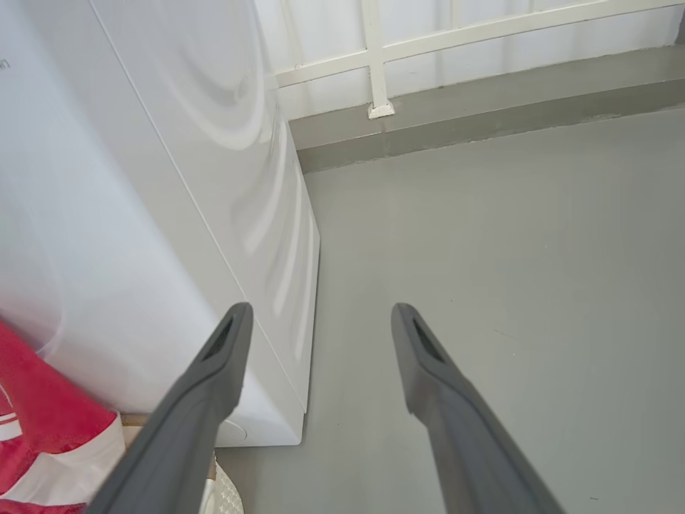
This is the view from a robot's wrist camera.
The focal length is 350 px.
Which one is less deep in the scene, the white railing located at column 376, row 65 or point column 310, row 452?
point column 310, row 452
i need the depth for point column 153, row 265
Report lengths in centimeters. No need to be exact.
23
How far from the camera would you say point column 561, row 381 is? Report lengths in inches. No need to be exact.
19
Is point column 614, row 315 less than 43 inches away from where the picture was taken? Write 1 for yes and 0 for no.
1
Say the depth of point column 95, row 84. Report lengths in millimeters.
182
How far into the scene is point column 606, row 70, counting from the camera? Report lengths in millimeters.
1072
